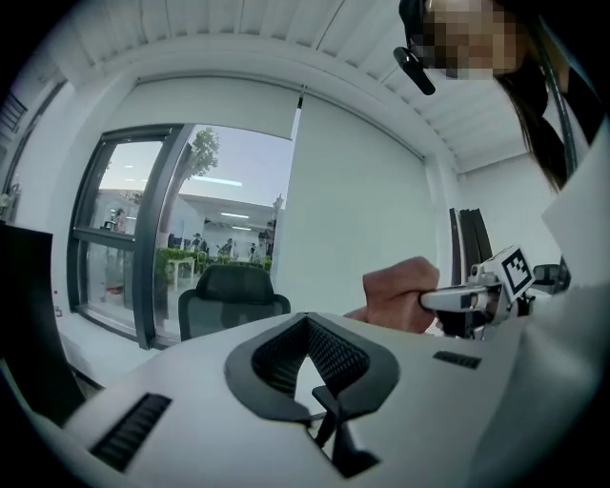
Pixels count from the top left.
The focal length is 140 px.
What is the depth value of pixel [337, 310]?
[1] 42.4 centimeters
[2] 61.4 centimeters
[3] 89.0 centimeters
[3]
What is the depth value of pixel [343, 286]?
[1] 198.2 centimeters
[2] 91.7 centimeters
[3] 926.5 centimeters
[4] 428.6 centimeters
[2]
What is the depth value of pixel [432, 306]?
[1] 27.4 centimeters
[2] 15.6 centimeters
[2]
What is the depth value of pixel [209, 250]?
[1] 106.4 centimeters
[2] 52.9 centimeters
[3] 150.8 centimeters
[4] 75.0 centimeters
[4]
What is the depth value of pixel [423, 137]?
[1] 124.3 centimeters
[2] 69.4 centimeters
[1]
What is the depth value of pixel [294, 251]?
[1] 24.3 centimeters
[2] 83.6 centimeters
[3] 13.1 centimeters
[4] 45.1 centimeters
[2]
